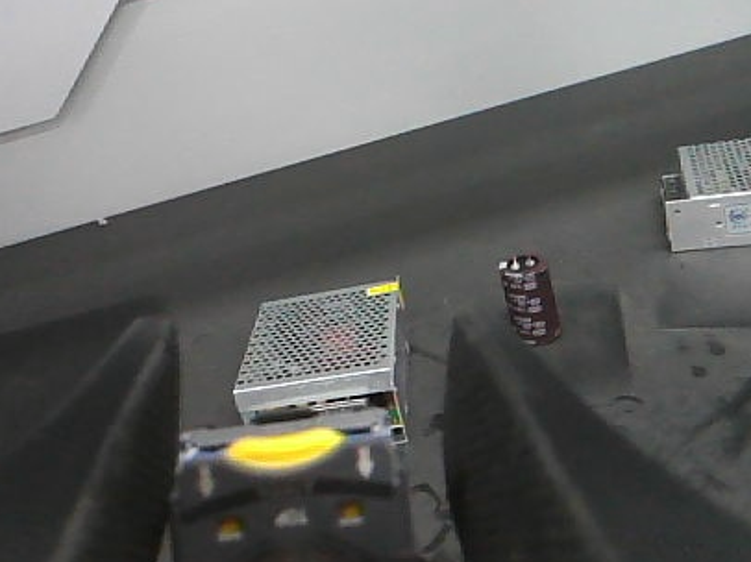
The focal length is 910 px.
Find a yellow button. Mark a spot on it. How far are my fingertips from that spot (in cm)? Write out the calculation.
Where the fingertips would meet: at (314, 382), depth ≈ 12.0 cm
Yellow button: at (289, 452), depth ≈ 10.7 cm
Forward = object depth - fingertip depth = 10.7 - 12.0 = -1.3 cm
Right of the fingertips ≈ -0.3 cm
Down from the fingertips ≈ 0.5 cm
Straight-line distance = sqrt(forward^2 + right^2 + down^2) = sqrt((-1.3)^2 + (-0.3)^2 + 0.5^2) = 1.4 cm
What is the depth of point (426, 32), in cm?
99.5
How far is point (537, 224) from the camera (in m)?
0.73
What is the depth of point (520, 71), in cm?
102.7
